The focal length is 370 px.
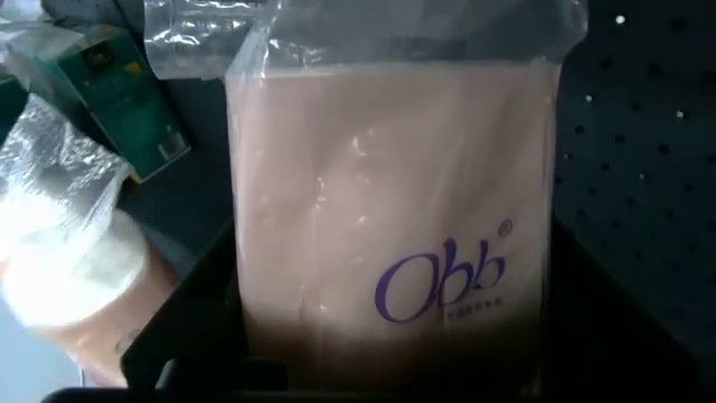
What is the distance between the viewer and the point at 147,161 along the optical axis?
0.555m

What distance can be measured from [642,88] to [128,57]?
0.573m

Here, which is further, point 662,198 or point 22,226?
point 662,198

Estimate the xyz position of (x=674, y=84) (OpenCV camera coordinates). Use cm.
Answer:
(20.3, -7.5, 23.2)

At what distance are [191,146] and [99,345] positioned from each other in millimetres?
479

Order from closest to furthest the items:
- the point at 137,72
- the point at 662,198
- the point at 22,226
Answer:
the point at 22,226 → the point at 662,198 → the point at 137,72

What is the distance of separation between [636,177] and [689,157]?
1.33 inches

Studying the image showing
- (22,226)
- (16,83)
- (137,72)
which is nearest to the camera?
(22,226)

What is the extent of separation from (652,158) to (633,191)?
3.2 cm

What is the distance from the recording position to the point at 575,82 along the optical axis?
26.4 centimetres

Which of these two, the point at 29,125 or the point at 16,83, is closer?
the point at 29,125

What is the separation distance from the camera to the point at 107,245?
0.663 ft

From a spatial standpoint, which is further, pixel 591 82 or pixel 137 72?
pixel 137 72

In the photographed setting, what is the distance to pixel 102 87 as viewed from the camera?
47.1 cm

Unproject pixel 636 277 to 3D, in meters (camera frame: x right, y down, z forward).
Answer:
(0.249, 0.068, 0.323)

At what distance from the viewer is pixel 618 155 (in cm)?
27.5

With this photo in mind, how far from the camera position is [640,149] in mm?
265

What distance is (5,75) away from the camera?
0.390 m

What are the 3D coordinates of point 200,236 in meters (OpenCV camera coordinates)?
(-0.221, 0.050, 0.507)

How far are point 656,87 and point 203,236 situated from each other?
50.9 cm

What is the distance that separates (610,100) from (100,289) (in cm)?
34.7

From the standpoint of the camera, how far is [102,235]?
7.93 inches

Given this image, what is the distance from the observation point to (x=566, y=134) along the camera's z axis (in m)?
0.289
